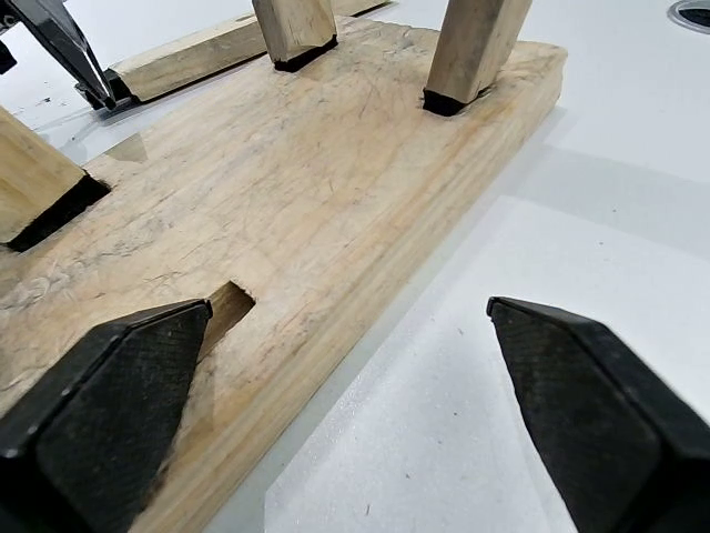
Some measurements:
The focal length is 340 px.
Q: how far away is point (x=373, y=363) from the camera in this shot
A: about 11.1 cm
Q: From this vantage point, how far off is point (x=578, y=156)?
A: about 15.0 cm
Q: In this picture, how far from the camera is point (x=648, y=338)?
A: about 10.3 cm
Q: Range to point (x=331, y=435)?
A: about 10.1 cm
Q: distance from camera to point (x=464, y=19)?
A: about 11.4 cm
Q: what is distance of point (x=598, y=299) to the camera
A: about 11.2 cm
